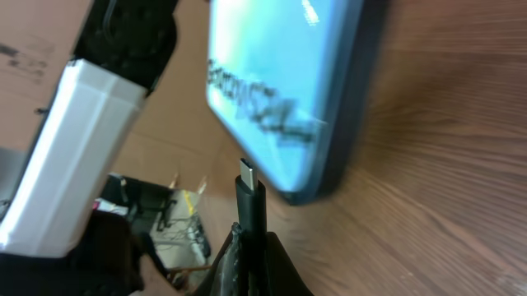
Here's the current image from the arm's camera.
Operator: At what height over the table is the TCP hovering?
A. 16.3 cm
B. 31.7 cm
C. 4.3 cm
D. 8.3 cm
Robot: B
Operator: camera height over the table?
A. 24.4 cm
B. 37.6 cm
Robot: B
